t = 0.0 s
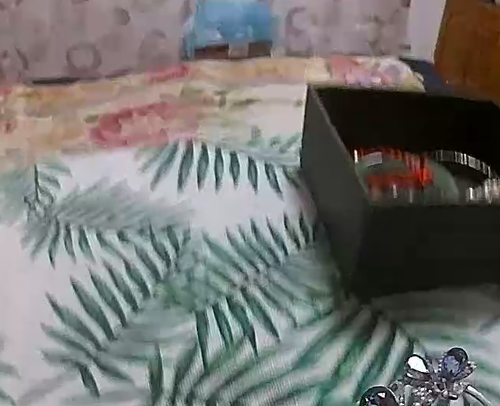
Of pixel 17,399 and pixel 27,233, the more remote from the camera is pixel 27,233.
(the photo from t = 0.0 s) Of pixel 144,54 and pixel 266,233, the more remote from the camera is pixel 144,54.
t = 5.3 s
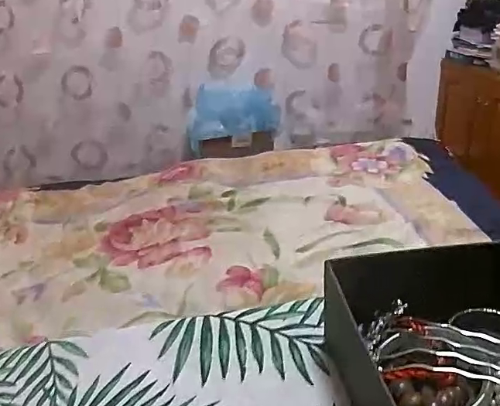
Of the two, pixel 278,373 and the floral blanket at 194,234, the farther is the floral blanket at 194,234.
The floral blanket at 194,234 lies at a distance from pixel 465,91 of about 150.0 cm.
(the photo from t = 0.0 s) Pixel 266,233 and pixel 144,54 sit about 193.0 cm from each other.
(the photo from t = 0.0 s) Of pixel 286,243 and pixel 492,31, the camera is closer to pixel 286,243.
